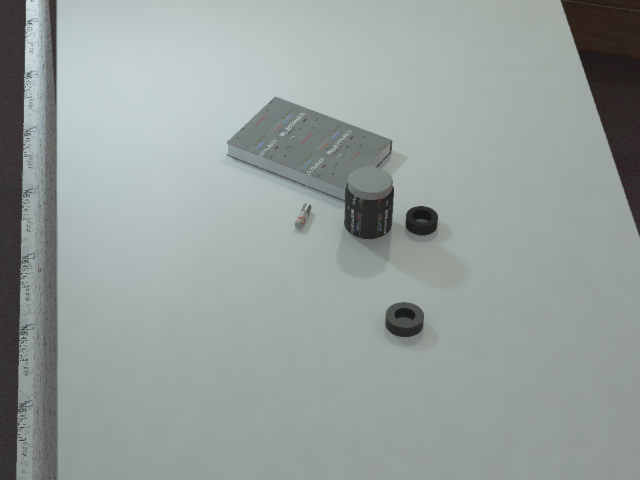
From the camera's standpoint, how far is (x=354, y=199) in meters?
3.271

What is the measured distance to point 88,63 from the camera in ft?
12.028

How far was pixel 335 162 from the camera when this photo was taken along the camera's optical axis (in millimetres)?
3425

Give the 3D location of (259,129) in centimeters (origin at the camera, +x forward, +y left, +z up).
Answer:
(348.8, 10.1, 18.5)

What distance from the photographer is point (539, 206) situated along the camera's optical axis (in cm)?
339.4

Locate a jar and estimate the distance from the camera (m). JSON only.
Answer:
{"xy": [369, 203], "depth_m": 3.265}

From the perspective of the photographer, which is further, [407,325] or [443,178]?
[443,178]

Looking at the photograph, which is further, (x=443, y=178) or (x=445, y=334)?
(x=443, y=178)

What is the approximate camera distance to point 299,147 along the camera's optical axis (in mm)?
3453

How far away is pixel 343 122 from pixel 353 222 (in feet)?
0.889

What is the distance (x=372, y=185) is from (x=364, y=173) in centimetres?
3.2

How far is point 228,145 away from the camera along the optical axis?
11.355ft

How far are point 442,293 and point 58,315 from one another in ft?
1.932

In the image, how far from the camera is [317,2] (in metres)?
3.836

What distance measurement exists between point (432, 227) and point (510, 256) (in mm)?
133

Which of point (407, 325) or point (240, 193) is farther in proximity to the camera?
point (240, 193)

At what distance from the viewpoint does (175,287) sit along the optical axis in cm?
321.4

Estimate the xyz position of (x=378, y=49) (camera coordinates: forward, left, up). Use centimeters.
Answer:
(372.5, -10.4, 34.0)
